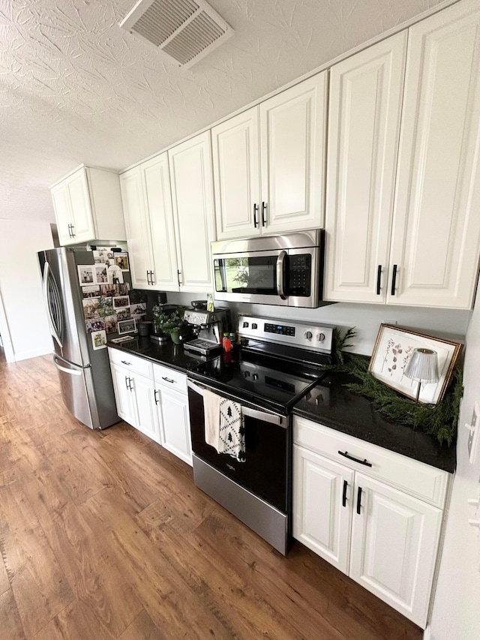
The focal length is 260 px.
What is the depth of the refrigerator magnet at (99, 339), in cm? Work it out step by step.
Opposite edges: (97, 330), (100, 349)
Actual span ≈ 17.9 cm
Span in the image = √((100 - 97)² + (349 - 330)²) = 19 px
Depth = focal length · actual span / span in the image = 260 · 17.9 / 19 = 244.9 cm
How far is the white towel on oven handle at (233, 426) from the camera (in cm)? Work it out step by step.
Opposite edges: (232, 400), (232, 458)
Actual span ≈ 32.1 cm
Span in the image = 458 - 400 = 58 px
Depth = focal length · actual span / span in the image = 260 · 32.1 / 58 = 143.9 cm
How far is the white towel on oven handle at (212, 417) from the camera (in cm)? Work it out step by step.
Opposite edges: (211, 391), (212, 447)
Actual span ≈ 33.2 cm
Span in the image = √((212 - 211)² + (447 - 391)²) = 56 px
Depth = focal length · actual span / span in the image = 260 · 33.2 / 56 = 154.1 cm
